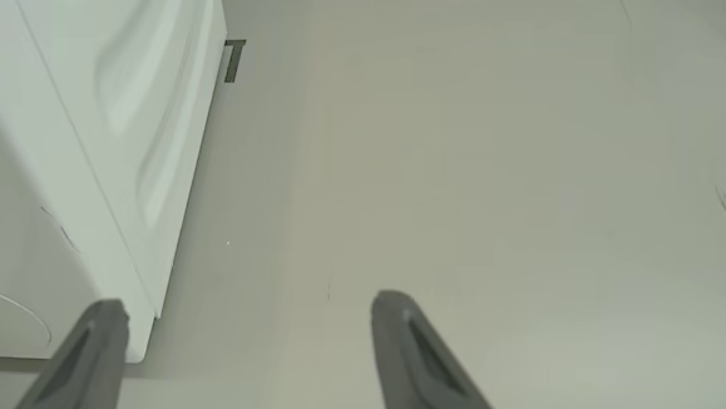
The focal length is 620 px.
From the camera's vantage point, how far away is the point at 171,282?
509mm

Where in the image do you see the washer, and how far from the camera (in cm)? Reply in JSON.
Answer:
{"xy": [16, 35], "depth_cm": 25.7}

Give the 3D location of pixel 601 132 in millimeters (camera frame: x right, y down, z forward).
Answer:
(217, -65, 629)

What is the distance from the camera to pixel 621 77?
682 mm

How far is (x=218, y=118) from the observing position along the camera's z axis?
2.122 feet

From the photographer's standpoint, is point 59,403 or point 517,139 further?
point 517,139

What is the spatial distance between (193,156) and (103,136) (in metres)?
0.203

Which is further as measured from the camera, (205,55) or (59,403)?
(205,55)

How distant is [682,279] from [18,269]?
1.569ft

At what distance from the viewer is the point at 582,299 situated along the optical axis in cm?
50.7

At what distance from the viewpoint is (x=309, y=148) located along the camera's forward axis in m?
0.615

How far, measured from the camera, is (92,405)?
82 mm

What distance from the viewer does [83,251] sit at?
0.330 m

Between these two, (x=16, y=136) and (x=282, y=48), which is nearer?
(x=16, y=136)

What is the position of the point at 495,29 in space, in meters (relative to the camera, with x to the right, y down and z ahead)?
(0.145, -0.193, 0.741)

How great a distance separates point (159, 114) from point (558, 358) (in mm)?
341

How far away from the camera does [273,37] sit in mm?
740

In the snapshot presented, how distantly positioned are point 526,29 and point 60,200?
22.86 inches
